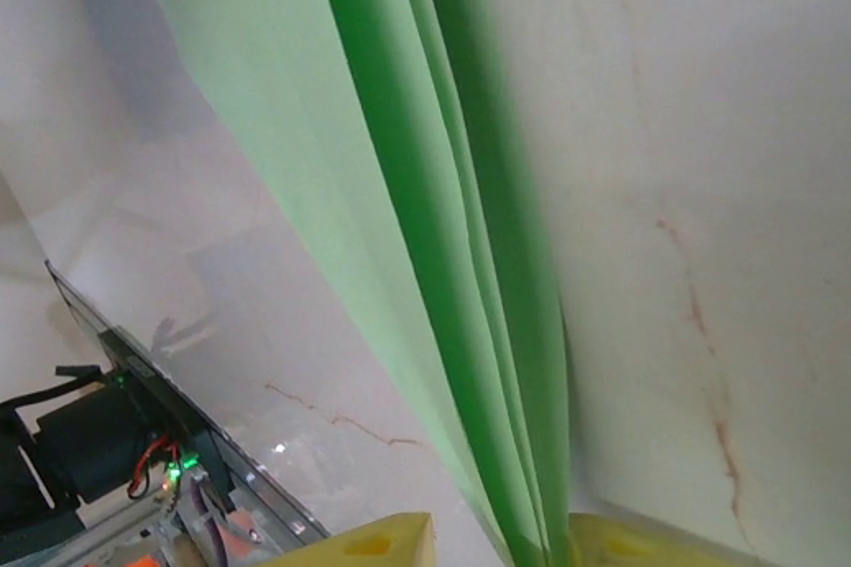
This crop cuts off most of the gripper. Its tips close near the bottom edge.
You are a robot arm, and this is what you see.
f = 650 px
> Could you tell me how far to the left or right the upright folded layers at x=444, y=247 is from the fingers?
0.007 metres left
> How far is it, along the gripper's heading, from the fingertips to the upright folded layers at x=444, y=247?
0.011 metres
